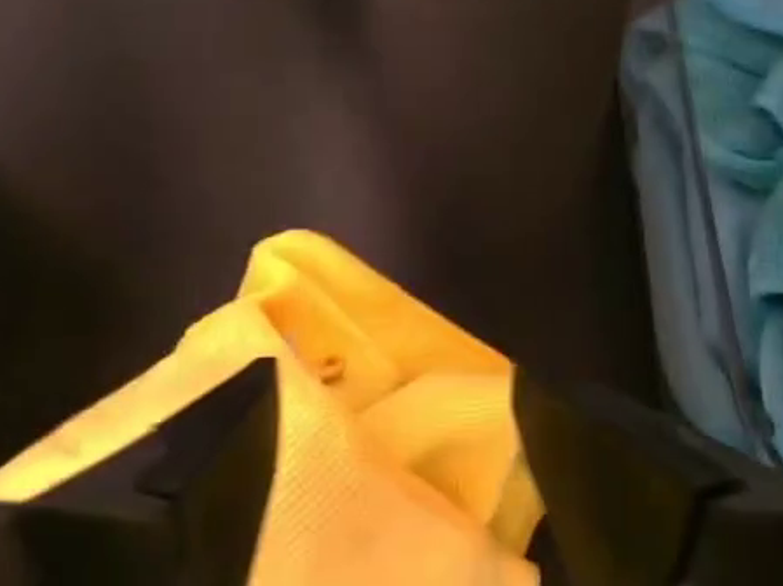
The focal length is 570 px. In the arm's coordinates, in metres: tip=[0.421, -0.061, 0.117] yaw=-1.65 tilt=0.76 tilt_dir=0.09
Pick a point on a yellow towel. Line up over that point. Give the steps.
Yellow towel: pixel (405, 508)
Where the gripper would land: (416, 442)
Offset right in the image ≈ -0.004 m
Offset up in the image ≈ -0.018 m
Image right, in the arm's axes = (cos(yaw), sin(yaw)) = (cos(-1.65), sin(-1.65)) = (-0.079, -0.997)
Image up, in the arm's axes = (-sin(yaw), cos(yaw)) = (0.997, -0.079)
Move = offset right × image right + offset up × image up = -0.004 × (-0.079, -0.997) + (-0.018) × (0.997, -0.079) = (-0.018, 0.005) m
Target = tip + move = (0.421, -0.061) + (-0.018, 0.005) = (0.403, -0.056) m
Length of the move = √((-0.018)² + 0.005²) = 0.019 m
Lined up before the move (within 0.02 m)? 0.019 < 0.02, so yes
